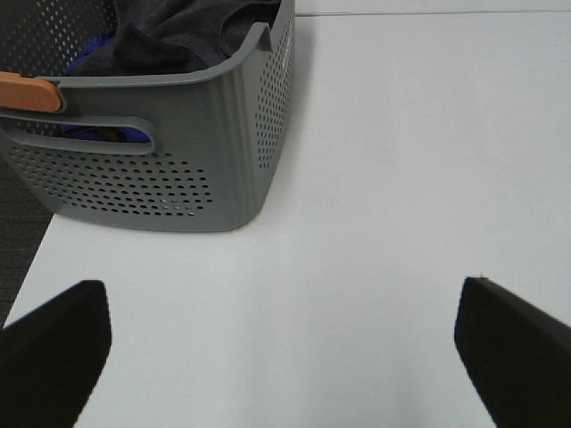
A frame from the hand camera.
1. What's the depth to the basket @ 179,178?
1: 24.7 cm
2: 36.5 cm
3: 11.3 cm
4: 16.8 cm
2: 36.5 cm
2. Camera-to-towel @ 192,30 range?
1: 11.1 cm
2: 23.6 cm
3: 49.9 cm
4: 105.5 cm
3: 49.9 cm
3. Quick one: depth of point 268,340?
1: 36.3 cm
2: 21.4 cm
1: 36.3 cm
4. If you stretched a string from the towel @ 192,30 straight to the basket @ 179,178, how long would it be?
1: 21.8 cm
2: 31.4 cm
1: 21.8 cm
5. Say which is nearer to the lens: point 326,162 or point 183,348.
1: point 183,348
2: point 326,162
1: point 183,348
6. Point 439,242 is how far from the camera?
1: 41.6 cm
2: 8.9 cm
3: 19.2 cm
1: 41.6 cm
7. Estimate how far from the lens point 288,298 is.
1: 38.6 cm
2: 65.8 cm
1: 38.6 cm
8. How much distance separates the camera from point 224,204?
1: 39.1 cm
2: 23.5 cm
3: 64.8 cm
4: 107.6 cm
1: 39.1 cm
